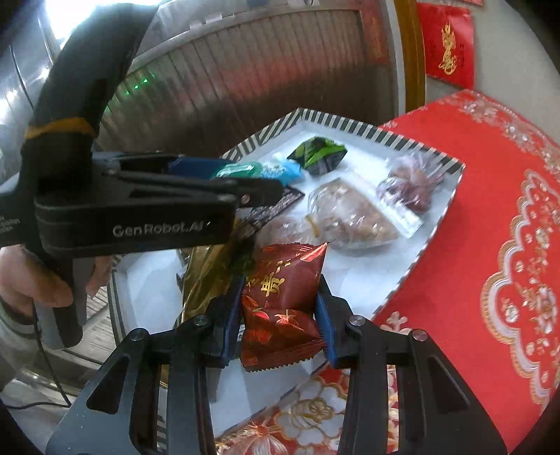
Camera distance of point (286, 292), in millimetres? Around 95 mm
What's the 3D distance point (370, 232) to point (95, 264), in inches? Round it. Around 7 in
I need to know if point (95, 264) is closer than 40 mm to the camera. No
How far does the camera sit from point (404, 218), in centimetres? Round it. Around 13 cm
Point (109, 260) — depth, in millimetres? Around 92 mm
